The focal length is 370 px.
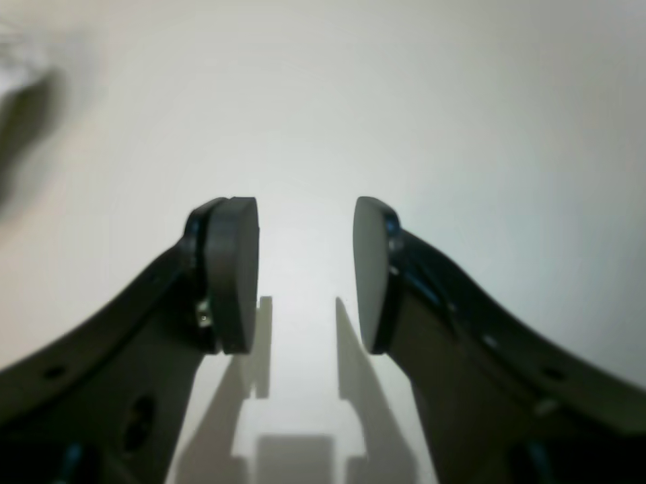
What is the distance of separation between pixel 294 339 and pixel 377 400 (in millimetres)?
53

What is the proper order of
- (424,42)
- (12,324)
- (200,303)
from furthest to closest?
1. (424,42)
2. (12,324)
3. (200,303)

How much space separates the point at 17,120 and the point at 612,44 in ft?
1.26

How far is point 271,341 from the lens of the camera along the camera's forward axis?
7.64 inches

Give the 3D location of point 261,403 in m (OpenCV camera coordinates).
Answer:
(-0.031, 0.081, 0.184)

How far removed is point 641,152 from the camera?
0.742 feet

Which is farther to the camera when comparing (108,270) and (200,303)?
(108,270)

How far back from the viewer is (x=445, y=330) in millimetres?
68

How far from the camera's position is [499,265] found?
0.671 feet

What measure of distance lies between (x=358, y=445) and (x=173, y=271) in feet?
0.48

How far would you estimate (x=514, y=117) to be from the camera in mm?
231

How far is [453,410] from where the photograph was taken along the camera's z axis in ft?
0.22

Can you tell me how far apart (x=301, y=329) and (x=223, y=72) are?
166 mm

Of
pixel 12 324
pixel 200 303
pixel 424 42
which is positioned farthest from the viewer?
pixel 424 42

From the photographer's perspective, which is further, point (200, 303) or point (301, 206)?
point (301, 206)

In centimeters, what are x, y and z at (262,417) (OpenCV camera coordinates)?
(-3.0, 8.7, 18.2)

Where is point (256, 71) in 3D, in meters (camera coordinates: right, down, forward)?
(-0.042, -0.109, 0.235)

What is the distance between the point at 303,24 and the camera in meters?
0.25

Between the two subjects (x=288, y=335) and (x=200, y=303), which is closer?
(x=200, y=303)

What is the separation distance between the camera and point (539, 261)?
0.21 metres

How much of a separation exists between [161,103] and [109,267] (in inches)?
4.05

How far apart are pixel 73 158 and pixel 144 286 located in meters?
0.18

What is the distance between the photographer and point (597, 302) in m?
0.20
